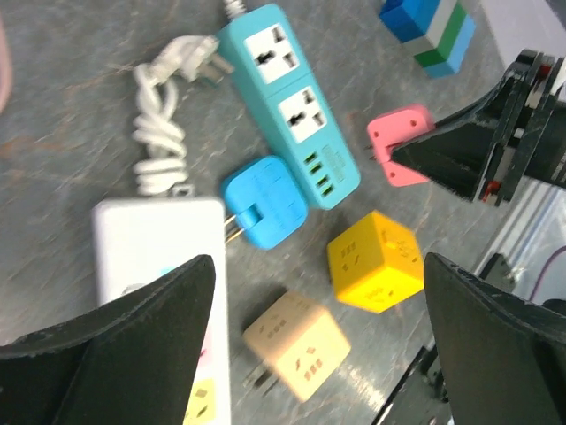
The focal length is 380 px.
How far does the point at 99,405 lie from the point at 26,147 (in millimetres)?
217

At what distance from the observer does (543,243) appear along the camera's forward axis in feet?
1.836

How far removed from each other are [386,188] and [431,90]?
0.414ft

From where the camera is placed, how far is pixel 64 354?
2.65 inches

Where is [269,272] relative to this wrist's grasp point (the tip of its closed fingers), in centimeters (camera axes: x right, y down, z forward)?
(-2.5, 3.2, 18.2)

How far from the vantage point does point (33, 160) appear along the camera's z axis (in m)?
0.245

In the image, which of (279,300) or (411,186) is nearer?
(279,300)

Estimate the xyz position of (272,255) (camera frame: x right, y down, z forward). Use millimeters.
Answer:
(-8, 37, 330)

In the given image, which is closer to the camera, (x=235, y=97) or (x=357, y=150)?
(x=235, y=97)

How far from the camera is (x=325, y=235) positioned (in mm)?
356

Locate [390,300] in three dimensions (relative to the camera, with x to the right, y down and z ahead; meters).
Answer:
(0.095, 0.077, 0.328)

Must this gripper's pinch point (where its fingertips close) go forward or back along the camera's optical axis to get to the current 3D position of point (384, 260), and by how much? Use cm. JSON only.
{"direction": "forward", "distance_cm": 14.1}

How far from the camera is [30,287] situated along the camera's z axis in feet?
0.820

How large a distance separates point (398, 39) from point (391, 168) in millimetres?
146

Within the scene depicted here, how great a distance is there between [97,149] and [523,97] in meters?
0.275

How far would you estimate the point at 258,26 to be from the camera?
0.903ft

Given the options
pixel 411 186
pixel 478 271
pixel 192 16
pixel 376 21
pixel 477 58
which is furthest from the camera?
pixel 478 271

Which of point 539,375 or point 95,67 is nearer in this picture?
point 539,375

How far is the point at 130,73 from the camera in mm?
266

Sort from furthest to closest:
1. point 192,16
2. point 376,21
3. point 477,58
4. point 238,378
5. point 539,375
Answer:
point 477,58, point 376,21, point 238,378, point 192,16, point 539,375

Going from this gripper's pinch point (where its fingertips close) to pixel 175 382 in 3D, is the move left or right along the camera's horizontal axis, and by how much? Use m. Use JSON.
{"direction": "left", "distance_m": 0.044}

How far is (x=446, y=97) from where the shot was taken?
42.4 cm

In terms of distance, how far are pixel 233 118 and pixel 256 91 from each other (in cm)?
3.1

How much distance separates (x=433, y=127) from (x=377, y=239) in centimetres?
10.4

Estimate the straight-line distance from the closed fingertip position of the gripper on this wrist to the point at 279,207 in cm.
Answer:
16.5

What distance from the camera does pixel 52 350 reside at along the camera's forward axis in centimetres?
6.7

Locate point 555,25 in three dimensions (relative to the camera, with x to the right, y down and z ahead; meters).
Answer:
(0.336, -0.231, 0.435)
